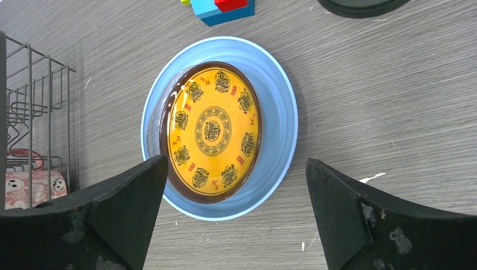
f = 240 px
What side-to-side motion aligns the claw with the yellow patterned plate at pixel (211,124)? Measure in centimetres.
left 3
Is the pointing axis of your fingers within 0.9 cm of the light blue plate at pixel (230,50)? (Y/N)
N
Along the gripper's pointing direction, how far is the fingertip plane from the yellow patterned plate at pixel (211,124)? Measure in centimetres. Digits only.
10
If the hand keeps moving straight where it points, how far until the fingertips are level with the light blue plate at pixel (230,50)? Measure in centimetres. Digits only.
16
